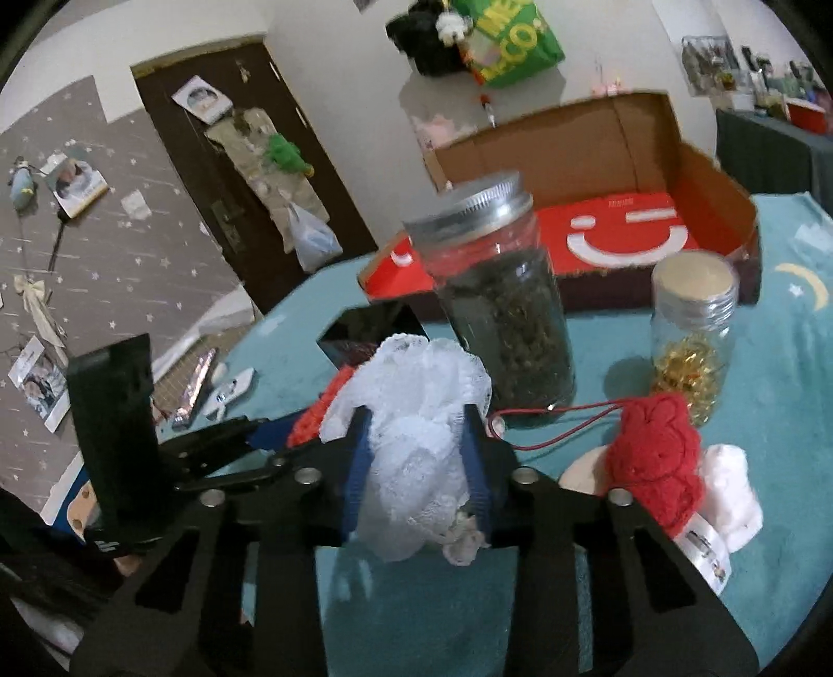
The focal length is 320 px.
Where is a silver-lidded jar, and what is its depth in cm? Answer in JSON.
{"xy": [475, 240], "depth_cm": 11.3}
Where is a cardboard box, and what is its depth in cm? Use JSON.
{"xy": [620, 149], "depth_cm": 29.6}
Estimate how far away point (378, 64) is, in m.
1.06
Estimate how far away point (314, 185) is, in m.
1.48
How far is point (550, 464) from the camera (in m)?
0.14
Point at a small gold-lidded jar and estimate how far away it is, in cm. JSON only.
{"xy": [690, 353], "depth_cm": 9.3}
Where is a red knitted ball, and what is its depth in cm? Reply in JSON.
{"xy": [652, 459], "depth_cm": 8.0}
